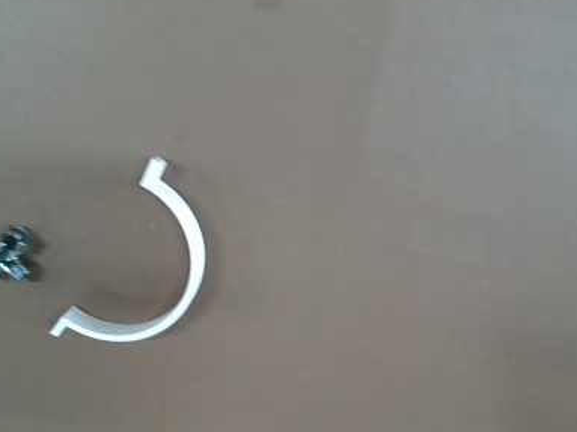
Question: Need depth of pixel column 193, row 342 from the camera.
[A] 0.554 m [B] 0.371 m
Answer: [A]

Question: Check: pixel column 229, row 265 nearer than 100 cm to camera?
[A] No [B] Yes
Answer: [B]

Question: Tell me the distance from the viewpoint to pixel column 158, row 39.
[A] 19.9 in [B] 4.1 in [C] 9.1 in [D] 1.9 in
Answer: [A]

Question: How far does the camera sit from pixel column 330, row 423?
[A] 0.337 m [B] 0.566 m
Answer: [B]

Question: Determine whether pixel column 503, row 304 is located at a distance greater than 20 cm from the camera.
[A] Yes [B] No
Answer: [A]

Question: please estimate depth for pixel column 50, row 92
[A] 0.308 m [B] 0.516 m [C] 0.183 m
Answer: [B]

